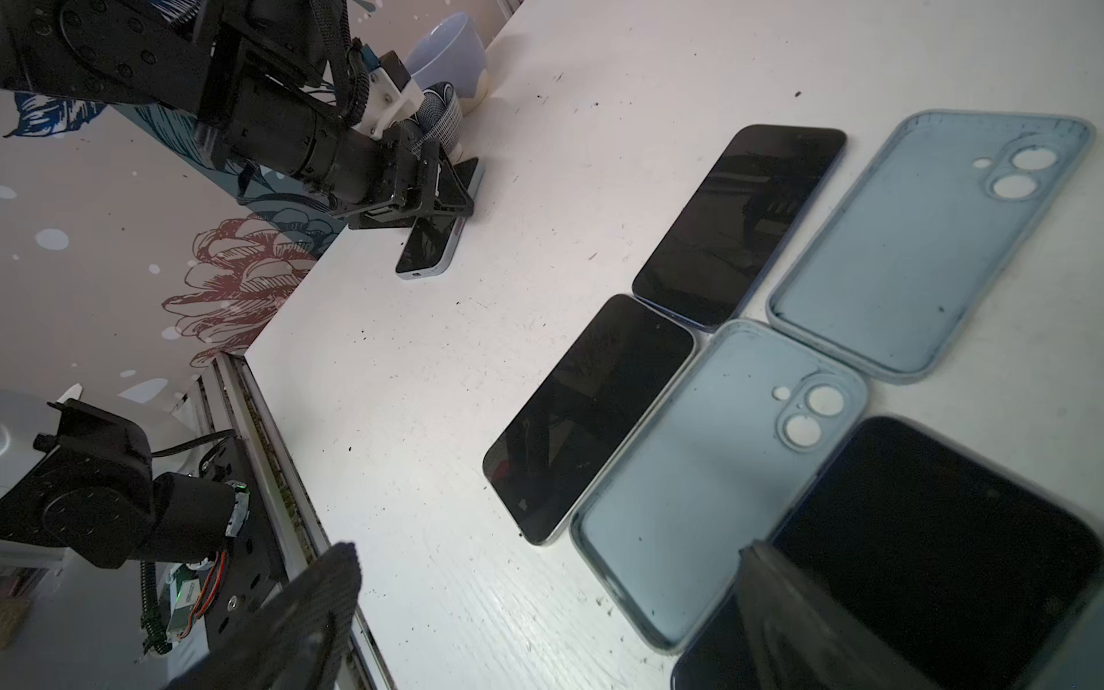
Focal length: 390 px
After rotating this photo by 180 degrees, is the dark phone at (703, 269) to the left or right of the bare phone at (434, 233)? left
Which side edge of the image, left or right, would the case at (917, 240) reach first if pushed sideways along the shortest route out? right
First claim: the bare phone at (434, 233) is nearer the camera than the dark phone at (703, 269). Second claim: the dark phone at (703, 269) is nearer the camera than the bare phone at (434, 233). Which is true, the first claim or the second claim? the second claim
